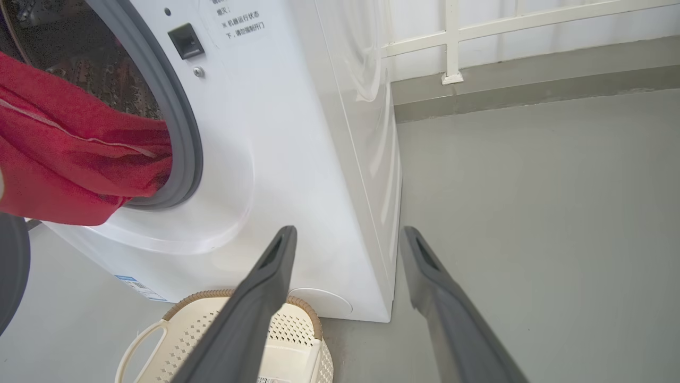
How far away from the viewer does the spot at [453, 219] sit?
The spot at [453, 219] lies at roughly 56.7 centimeters from the camera.

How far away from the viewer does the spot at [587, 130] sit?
The spot at [587, 130] lies at roughly 65.2 centimeters from the camera.

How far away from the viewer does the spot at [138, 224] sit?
The spot at [138, 224] lies at roughly 39.6 centimeters from the camera.

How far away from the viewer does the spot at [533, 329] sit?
The spot at [533, 329] lies at roughly 37.3 centimeters from the camera.

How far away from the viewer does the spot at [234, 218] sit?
The spot at [234, 218] lies at roughly 32.4 centimeters from the camera.

